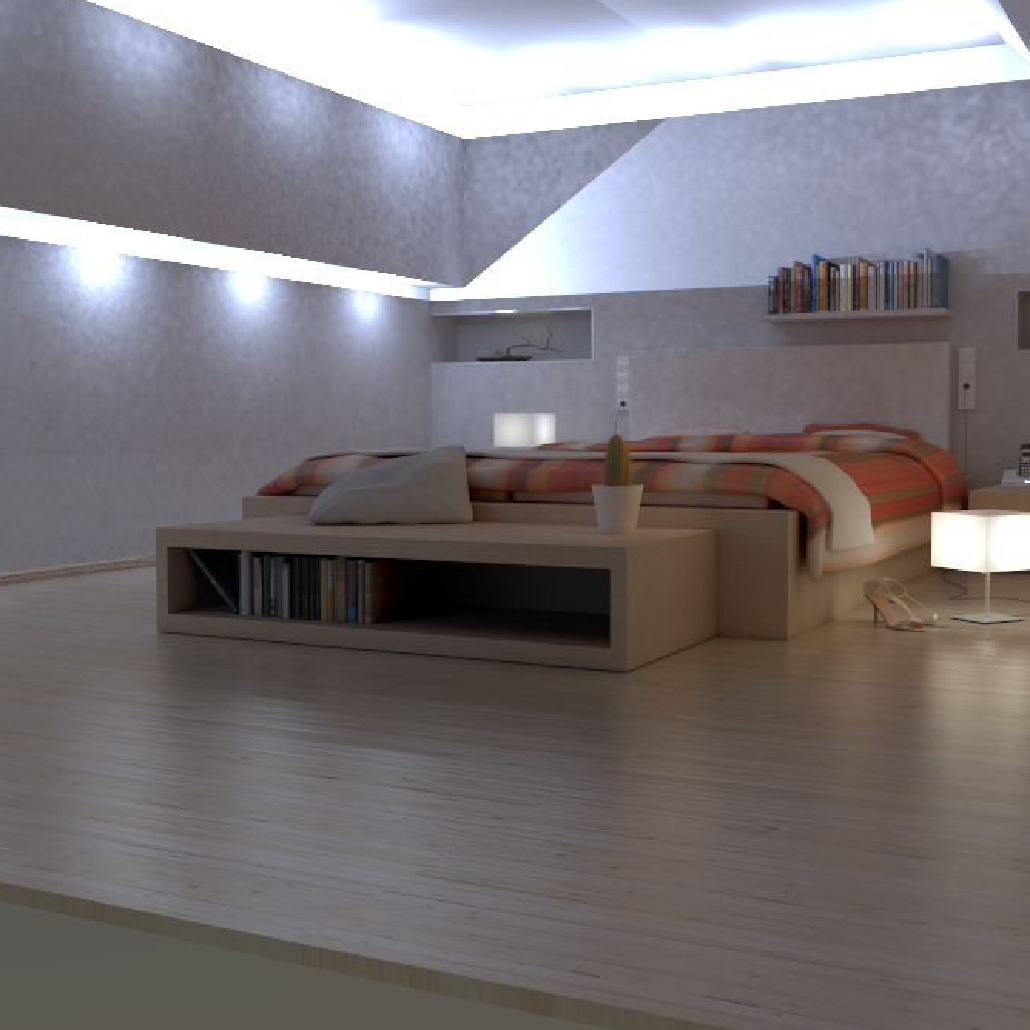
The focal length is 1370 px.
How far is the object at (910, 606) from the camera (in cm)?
416.0
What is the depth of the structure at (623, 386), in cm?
730.3
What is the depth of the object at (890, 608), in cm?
408.7
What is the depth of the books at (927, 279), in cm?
647.8
